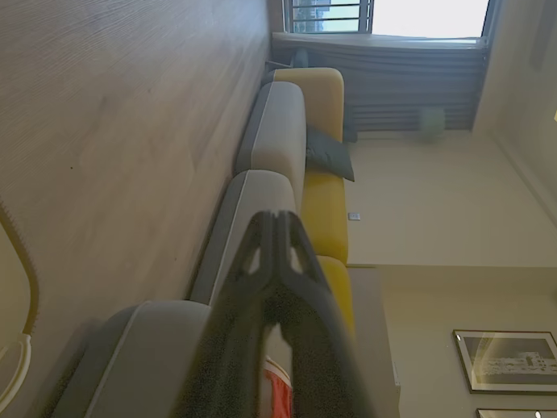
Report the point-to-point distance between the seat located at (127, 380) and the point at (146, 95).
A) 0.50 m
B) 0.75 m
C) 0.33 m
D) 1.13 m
B)
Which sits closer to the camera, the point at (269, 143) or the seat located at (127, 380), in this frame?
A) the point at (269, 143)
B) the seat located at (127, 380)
B)
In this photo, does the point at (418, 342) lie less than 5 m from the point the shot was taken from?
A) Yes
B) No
A)
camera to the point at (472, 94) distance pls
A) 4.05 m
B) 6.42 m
A)
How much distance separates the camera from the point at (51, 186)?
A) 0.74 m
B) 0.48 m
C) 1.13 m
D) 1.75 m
A)
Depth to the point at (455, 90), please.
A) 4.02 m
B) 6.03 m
A)
